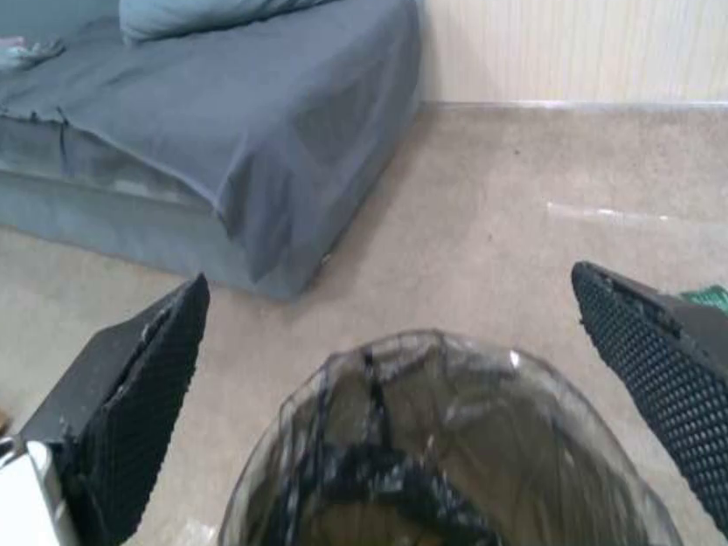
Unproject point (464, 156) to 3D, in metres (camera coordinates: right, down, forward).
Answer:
(0.263, -0.228, 1.140)

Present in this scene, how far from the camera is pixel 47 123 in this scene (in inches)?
33.21

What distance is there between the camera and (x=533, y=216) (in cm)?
91.6

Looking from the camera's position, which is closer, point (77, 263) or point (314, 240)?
point (314, 240)

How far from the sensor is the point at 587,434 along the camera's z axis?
28.2 cm

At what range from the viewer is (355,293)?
32.84 inches

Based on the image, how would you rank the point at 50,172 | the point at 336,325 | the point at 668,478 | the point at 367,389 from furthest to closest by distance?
1. the point at 50,172
2. the point at 336,325
3. the point at 668,478
4. the point at 367,389

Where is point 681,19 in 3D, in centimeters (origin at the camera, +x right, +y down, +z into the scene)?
(76.9, -46.2, 105.4)

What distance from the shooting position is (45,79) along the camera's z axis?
3.383 feet

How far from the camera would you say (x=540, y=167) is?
1.045 m

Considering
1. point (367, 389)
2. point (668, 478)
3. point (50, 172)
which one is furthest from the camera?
point (50, 172)

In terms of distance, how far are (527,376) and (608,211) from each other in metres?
0.693

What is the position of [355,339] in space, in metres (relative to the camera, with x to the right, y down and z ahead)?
(-0.016, 0.088, 0.754)

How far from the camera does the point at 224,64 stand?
89.4 centimetres

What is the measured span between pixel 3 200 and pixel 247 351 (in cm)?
100.3

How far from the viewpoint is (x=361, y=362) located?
0.355 meters

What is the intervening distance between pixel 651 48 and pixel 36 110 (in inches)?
57.03

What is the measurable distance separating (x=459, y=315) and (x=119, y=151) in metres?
0.645

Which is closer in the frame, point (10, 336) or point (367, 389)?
point (367, 389)

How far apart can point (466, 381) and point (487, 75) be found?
3.685ft

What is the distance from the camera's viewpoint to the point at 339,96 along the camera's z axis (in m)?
0.827

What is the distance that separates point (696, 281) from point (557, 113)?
0.616m

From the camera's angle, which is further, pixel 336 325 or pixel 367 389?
pixel 336 325
